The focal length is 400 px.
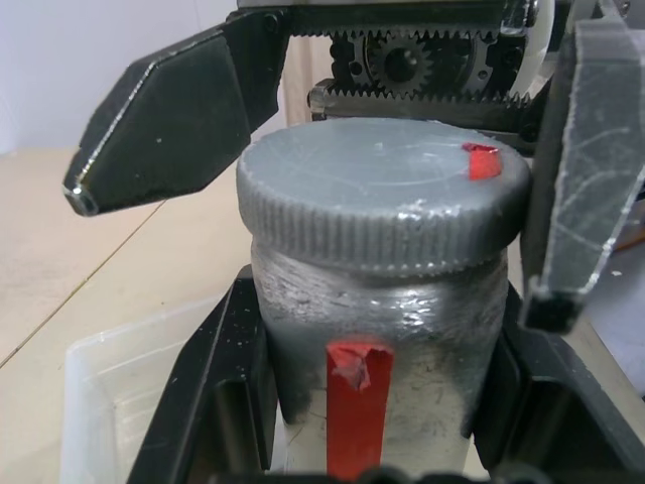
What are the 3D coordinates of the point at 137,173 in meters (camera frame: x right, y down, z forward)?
(-0.031, -0.012, 0.066)

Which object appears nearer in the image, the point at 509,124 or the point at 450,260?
the point at 450,260

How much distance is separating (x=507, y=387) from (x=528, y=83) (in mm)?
73

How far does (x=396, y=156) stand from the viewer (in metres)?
0.063

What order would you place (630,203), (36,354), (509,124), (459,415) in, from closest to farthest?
1. (630,203)
2. (459,415)
3. (509,124)
4. (36,354)

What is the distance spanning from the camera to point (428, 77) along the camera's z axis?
0.337 ft

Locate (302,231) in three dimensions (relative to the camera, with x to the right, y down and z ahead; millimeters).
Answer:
(-3, -2, 53)

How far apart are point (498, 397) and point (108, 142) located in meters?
0.074

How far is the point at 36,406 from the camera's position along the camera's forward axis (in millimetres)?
233

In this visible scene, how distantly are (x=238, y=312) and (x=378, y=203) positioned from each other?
0.033 metres

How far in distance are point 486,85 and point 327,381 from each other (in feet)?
0.266

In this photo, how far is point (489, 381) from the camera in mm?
68

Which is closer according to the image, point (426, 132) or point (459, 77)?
point (426, 132)

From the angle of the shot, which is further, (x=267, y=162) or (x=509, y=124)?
(x=509, y=124)

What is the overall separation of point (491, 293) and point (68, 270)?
40.4 centimetres

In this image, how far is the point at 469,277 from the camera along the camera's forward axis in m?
0.056

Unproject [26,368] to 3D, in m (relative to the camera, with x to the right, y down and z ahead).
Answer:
(-0.198, 0.084, 0.263)

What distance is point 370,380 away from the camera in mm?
59

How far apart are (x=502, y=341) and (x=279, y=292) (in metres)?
0.037

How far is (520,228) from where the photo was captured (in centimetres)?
5.6

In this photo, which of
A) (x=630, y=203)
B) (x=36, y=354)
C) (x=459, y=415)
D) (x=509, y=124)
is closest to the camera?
(x=630, y=203)

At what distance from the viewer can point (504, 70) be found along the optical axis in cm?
9.5

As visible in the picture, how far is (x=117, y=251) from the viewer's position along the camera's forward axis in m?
0.388
